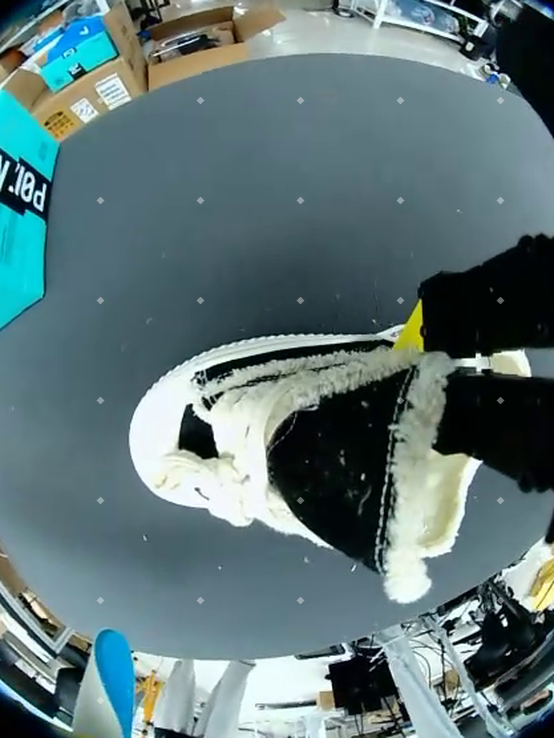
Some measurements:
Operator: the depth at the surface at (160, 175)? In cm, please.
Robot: About 18.1cm
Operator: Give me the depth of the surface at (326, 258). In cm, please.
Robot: About 18.2cm
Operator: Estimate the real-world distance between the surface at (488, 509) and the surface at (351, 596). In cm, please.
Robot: About 15.8cm
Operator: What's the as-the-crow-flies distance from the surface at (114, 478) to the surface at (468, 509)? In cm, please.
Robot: About 31.3cm
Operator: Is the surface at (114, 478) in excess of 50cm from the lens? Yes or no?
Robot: No
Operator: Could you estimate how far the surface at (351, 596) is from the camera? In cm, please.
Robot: About 19.4cm
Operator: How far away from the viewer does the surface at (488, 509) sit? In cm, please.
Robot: About 18.8cm
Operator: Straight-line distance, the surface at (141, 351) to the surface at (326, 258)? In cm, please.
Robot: About 14.8cm
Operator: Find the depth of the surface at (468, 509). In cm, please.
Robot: About 18.8cm
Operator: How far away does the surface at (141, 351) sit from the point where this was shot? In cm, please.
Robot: About 18.7cm
